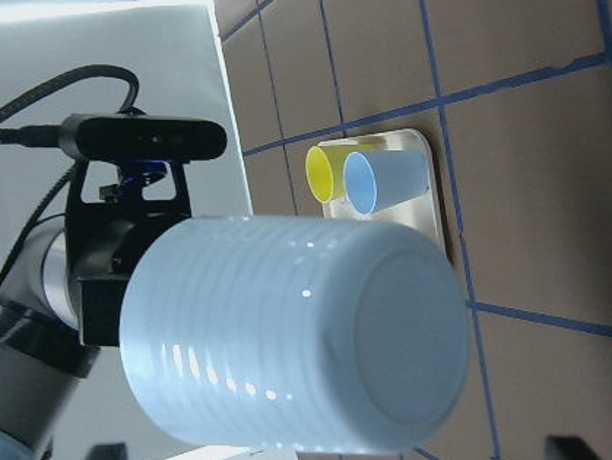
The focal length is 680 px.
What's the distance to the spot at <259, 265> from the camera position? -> 21.4 cm
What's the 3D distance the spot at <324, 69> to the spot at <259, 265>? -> 82.9 cm
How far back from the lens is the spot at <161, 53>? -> 185.7 cm
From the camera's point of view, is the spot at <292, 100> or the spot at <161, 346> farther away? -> the spot at <292, 100>
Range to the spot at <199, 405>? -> 22.3 cm
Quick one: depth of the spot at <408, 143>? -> 83.5 cm
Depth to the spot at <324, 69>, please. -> 100.3 cm
